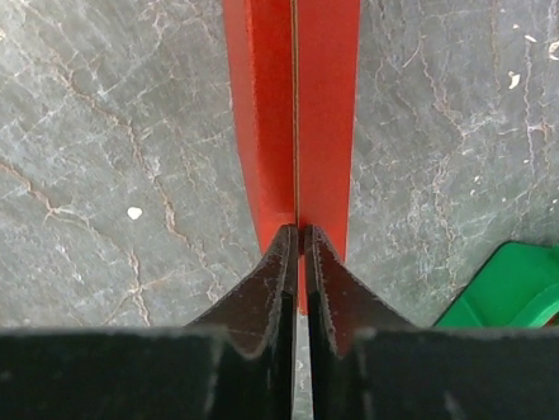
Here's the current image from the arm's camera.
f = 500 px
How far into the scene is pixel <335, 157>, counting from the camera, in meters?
Looks like 0.13m.
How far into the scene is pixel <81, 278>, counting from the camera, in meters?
Looks like 0.27m.
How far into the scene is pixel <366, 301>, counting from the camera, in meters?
Looks like 0.09m.
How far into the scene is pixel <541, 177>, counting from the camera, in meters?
Looks like 0.30m.
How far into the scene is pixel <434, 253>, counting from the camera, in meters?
Looks like 0.33m.
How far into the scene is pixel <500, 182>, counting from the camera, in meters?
Looks like 0.30m.
